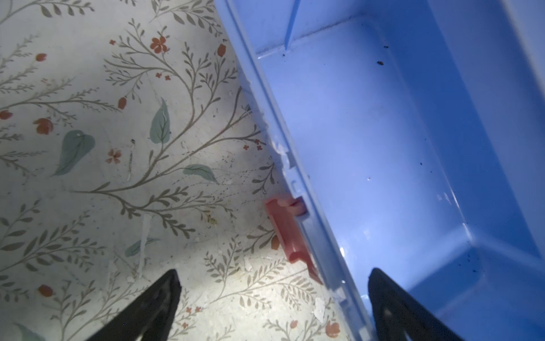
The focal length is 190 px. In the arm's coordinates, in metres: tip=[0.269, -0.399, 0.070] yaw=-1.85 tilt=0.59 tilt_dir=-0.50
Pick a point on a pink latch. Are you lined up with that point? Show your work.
Pink latch: pixel (294, 244)
Going straight down, the gripper lands at: (260, 248)
Gap right in the image ≈ 0.026 m
Gap up in the image ≈ 0.002 m
Image right, in the arm's axes = (cos(yaw), sin(yaw)) = (cos(-1.85), sin(-1.85)) = (-0.276, -0.961)
Image up, in the arm's axes = (-sin(yaw), cos(yaw)) = (0.961, -0.276)
Move = gap right × image right + gap up × image up = 0.026 × (-0.276, -0.961) + 0.002 × (0.961, -0.276) = (-0.005, -0.026) m
Goal = tip + move = (0.269, -0.399) + (-0.005, -0.026) = (0.264, -0.425) m
Distance to move = √((-0.005)² + (-0.026)²) = 0.026 m
Lined up (within 0.02 m)? 0.026 ≥ 0.02, so no
